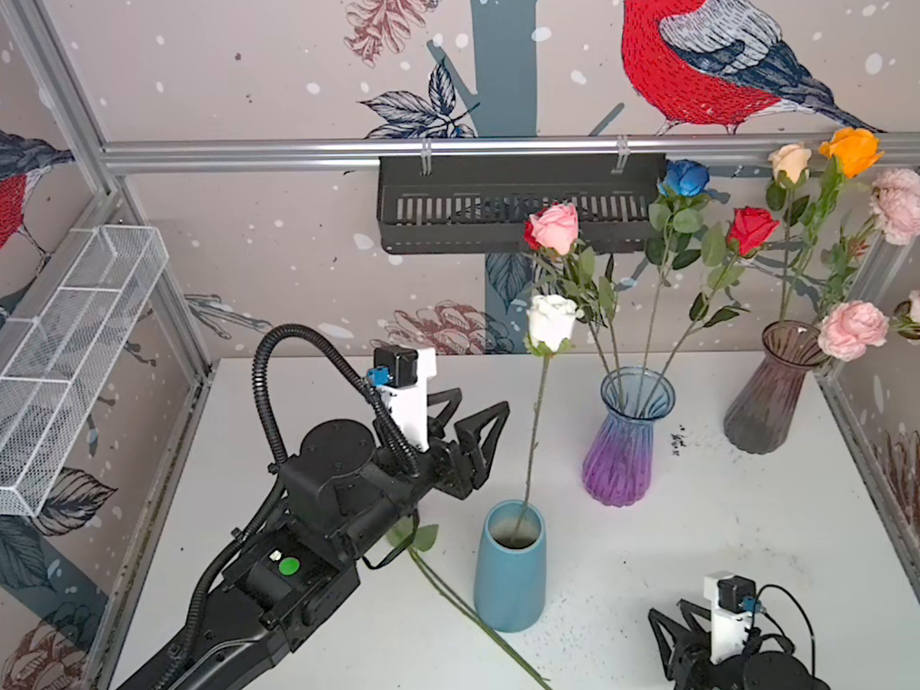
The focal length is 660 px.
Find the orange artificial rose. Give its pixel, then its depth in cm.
(851, 152), 88.7 cm
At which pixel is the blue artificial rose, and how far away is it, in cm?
(675, 216), 85.3 cm
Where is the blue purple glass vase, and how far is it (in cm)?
(619, 459), 109.8 cm
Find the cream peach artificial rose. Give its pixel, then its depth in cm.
(790, 164), 90.2 cm
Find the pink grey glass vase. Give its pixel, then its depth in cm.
(759, 417), 107.2 cm
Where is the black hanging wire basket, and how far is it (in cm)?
(447, 203), 110.4 cm
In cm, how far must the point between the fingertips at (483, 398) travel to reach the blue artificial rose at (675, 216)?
39.2
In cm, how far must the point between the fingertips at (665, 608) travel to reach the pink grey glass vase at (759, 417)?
41.9
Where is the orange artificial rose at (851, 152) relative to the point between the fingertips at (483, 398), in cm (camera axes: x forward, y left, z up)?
21.9, -49.5, 33.7
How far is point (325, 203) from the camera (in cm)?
105.3
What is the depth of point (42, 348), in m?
0.801
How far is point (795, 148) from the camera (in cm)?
90.1
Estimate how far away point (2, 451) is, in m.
0.721
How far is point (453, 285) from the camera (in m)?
1.170
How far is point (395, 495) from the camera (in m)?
0.570
